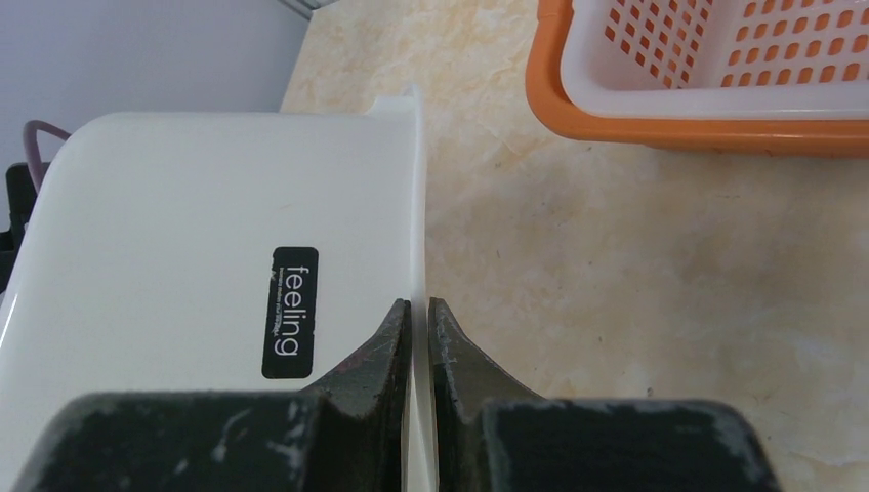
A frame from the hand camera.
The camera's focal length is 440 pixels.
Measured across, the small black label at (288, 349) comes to 0.6 inches.
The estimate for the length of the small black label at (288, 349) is 1.8 inches.
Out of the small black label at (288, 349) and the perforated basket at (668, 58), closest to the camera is the small black label.
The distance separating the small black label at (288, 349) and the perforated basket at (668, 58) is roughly 10.5 inches.
